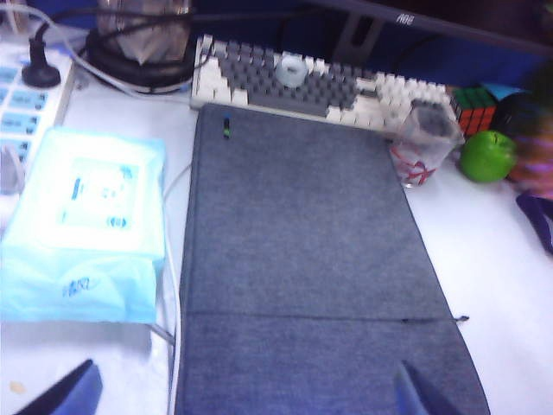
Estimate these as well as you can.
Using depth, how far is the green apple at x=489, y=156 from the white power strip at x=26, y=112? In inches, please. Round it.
24
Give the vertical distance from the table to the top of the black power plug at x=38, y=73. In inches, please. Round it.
3
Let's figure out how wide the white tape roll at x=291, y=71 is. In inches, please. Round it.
2
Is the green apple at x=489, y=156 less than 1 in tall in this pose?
No.
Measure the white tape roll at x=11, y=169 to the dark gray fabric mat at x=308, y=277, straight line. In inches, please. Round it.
11
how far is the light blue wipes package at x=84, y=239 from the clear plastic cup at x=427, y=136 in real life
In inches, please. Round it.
17
